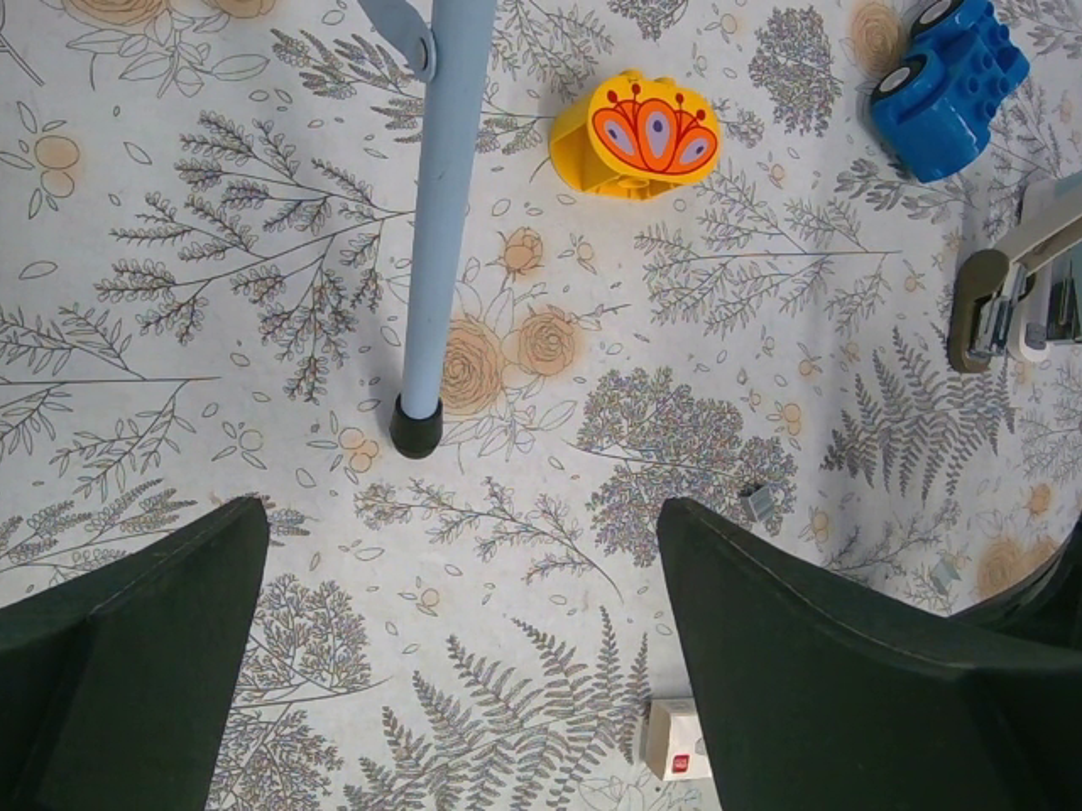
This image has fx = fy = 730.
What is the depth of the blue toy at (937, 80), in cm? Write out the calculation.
Actual size: about 5.1 cm
Opposite edges: (904, 60), (994, 114)
Size in the image = sqrt((994 - 904)^2 + (114 - 60)^2) = 105 px
Depth = focal length * actual size / size in the image = 730 * 5.1 / 105 = 35.5 cm
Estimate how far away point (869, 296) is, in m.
0.380
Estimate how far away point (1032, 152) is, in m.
0.427
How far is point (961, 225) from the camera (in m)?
0.405
